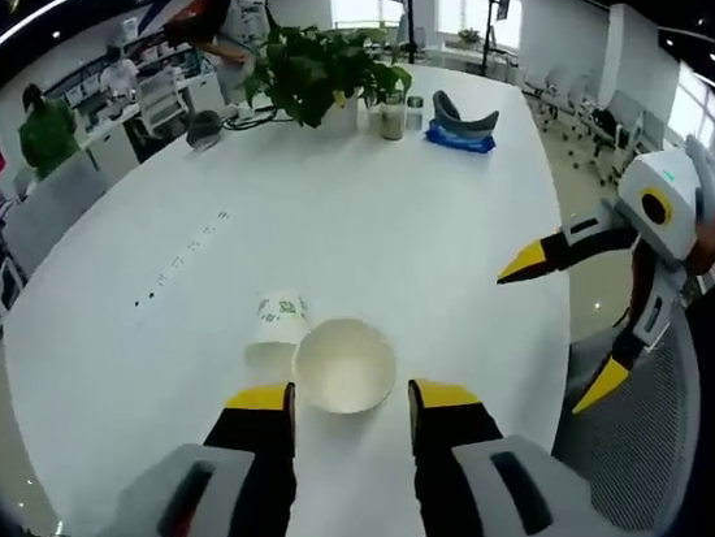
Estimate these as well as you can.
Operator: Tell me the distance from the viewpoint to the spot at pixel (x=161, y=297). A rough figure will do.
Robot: 0.36m
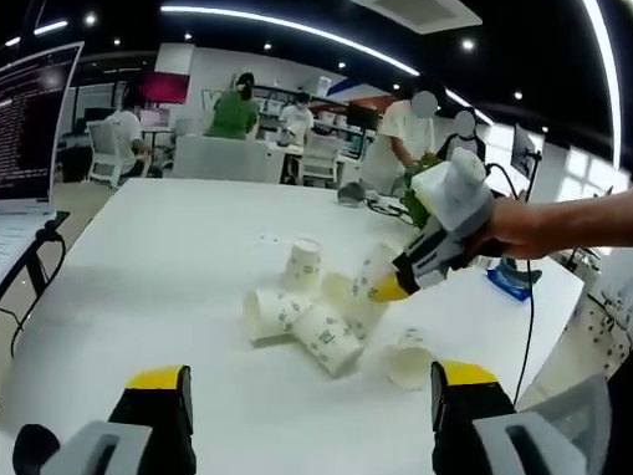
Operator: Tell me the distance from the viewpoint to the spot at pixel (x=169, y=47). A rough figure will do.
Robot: 3.03m
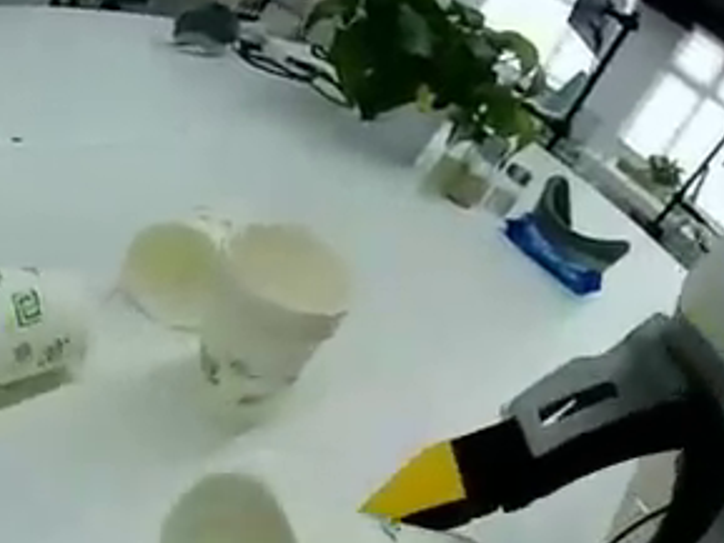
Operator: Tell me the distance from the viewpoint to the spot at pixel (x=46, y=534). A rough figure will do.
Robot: 0.19m
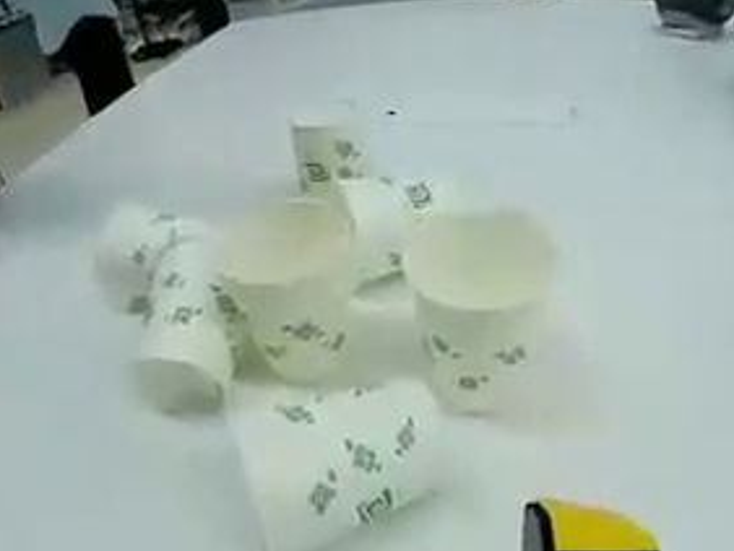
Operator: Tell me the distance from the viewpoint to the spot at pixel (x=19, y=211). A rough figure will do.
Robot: 0.56m
